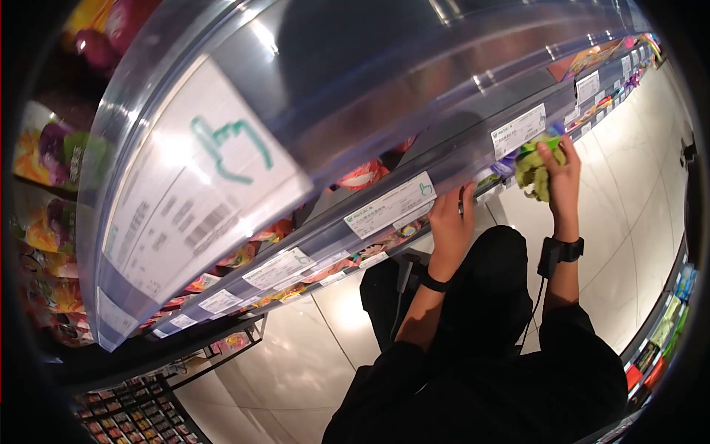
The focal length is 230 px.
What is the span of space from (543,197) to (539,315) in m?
0.268

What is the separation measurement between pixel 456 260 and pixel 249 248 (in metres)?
0.309

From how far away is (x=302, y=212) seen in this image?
245 millimetres

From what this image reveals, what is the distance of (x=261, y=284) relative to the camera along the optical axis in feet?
0.912

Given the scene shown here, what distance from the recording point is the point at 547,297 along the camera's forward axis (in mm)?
310

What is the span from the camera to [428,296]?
0.380m

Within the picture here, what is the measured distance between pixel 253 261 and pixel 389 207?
0.582ft

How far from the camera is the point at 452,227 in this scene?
32.0 centimetres

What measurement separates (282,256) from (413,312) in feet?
0.921

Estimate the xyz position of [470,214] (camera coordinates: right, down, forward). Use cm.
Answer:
(17.4, 0.2, 33.2)

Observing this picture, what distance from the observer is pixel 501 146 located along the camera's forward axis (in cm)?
21.3

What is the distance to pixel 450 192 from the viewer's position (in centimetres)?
31.4

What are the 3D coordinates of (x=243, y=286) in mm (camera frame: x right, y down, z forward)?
(-165, 104, 279)

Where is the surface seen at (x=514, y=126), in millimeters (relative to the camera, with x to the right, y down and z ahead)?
(173, -97, 198)

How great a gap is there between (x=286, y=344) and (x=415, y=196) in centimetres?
106.4

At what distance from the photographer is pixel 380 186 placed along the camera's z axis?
22.4 centimetres

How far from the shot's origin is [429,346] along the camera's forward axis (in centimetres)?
39.0
